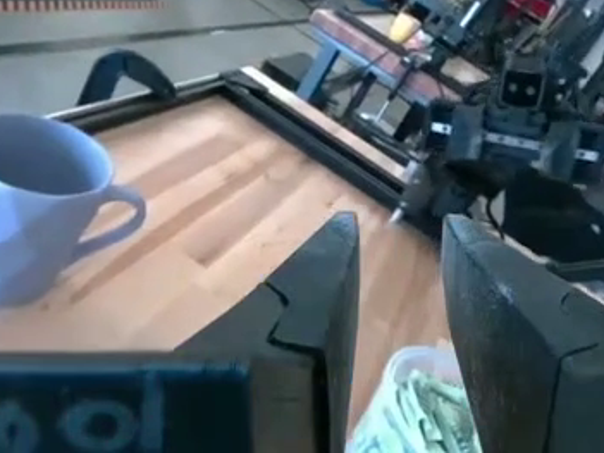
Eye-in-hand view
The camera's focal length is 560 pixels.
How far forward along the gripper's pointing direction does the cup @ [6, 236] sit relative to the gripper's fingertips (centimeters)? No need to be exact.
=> approx. 19 cm
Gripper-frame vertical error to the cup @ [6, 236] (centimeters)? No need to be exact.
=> down: 10 cm
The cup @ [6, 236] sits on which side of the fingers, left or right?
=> left
